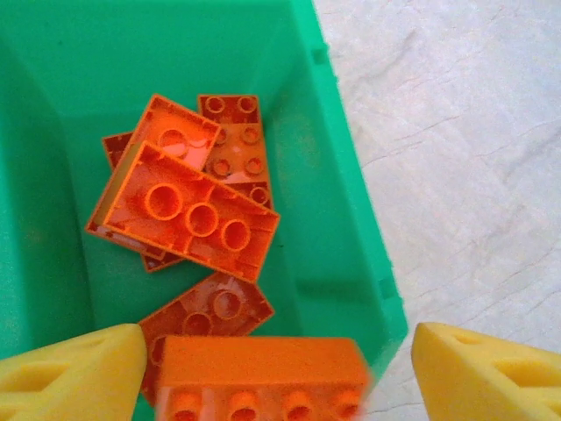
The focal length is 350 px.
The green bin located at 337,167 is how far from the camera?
about 12.5 cm

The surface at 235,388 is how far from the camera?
about 8.0 cm

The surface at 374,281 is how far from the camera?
about 11.9 cm

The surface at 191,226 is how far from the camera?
about 12.5 cm

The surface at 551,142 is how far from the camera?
about 27.0 cm

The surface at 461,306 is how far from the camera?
about 21.9 cm

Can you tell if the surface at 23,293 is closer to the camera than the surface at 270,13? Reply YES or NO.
YES

